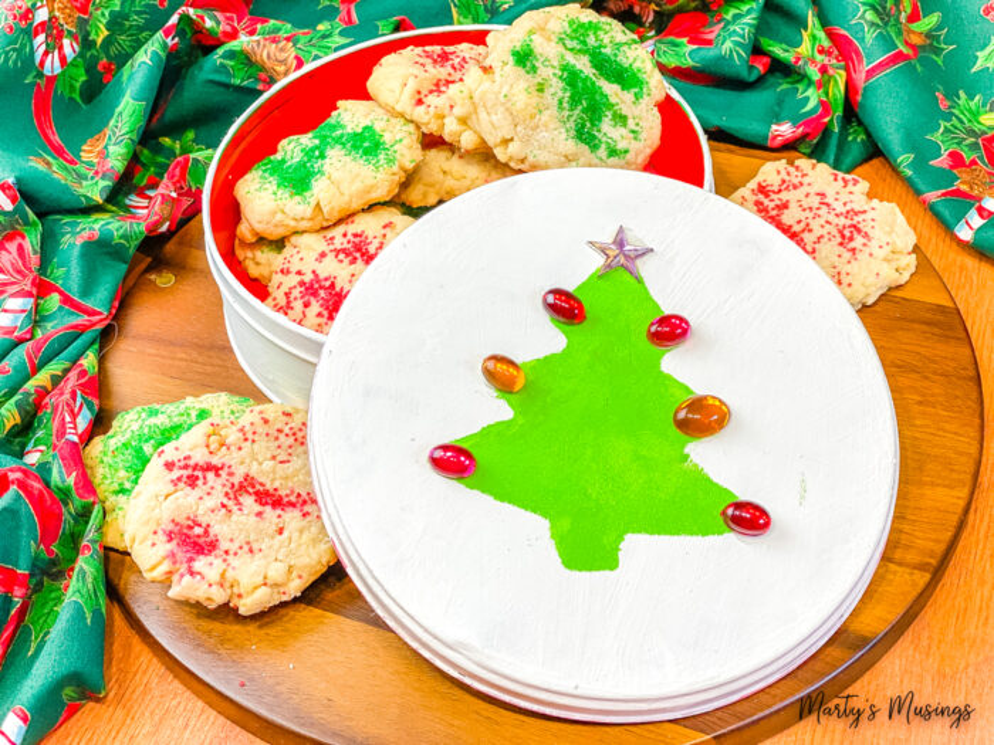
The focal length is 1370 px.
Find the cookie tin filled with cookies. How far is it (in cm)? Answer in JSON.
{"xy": [405, 162], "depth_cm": 52.1}
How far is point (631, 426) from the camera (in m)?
0.460
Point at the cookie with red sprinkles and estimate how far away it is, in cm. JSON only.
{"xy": [232, 512], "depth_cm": 46.9}
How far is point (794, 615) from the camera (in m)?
0.429
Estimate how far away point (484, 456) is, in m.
0.452
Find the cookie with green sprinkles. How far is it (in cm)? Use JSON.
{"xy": [565, 92], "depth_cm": 51.2}
